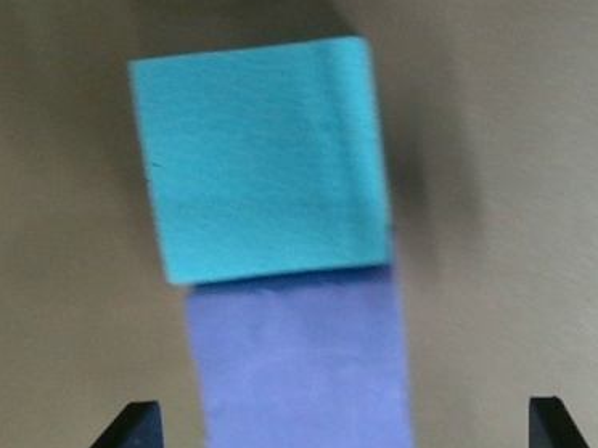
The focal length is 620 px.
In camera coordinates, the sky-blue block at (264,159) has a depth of 16.5 cm.
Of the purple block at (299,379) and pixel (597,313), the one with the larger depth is pixel (597,313).
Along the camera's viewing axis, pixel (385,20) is 20.8 cm out.
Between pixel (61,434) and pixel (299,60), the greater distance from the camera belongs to pixel (61,434).
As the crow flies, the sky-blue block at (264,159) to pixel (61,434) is 17.1 cm.
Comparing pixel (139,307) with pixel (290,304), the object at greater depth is pixel (139,307).
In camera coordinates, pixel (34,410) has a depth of 27.2 cm.
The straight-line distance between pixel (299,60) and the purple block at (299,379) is 8.7 cm.
